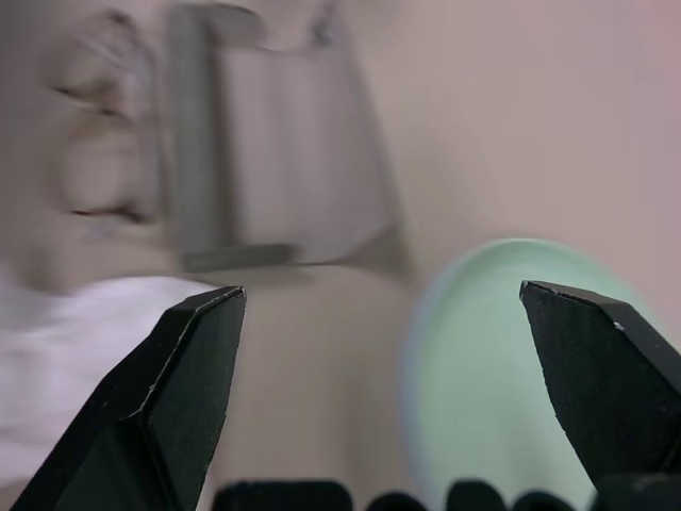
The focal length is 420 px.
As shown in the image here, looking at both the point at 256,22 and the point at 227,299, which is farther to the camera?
the point at 256,22

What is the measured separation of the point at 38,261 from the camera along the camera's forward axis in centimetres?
17.6

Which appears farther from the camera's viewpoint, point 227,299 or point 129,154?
point 129,154

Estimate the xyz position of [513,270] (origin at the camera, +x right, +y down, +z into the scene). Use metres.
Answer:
(0.107, 0.009, 0.252)

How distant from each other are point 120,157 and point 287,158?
0.085m

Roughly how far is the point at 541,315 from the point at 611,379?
0.084ft

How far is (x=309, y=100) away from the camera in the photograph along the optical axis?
25.6cm

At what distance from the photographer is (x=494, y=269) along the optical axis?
0.808 ft

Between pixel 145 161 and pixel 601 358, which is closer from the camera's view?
pixel 601 358

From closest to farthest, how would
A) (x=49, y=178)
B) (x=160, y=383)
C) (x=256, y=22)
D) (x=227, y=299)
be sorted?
1. (x=160, y=383)
2. (x=227, y=299)
3. (x=49, y=178)
4. (x=256, y=22)

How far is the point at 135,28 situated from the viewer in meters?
0.226

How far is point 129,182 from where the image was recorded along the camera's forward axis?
19.9cm

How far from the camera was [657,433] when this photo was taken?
0.063 metres

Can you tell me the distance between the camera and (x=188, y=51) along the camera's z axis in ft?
0.766

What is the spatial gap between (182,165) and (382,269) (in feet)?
0.386

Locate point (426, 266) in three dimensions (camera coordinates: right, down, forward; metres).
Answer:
(0.052, 0.007, 0.243)

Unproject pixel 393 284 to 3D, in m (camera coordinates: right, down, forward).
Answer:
(0.031, 0.016, 0.231)

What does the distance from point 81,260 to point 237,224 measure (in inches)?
2.77

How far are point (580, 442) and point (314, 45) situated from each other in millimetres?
267

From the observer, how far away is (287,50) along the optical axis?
0.864ft

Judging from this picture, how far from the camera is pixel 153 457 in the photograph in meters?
0.061

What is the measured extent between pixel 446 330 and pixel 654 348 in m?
0.161

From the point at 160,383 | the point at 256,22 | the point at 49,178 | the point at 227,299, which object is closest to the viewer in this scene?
the point at 160,383
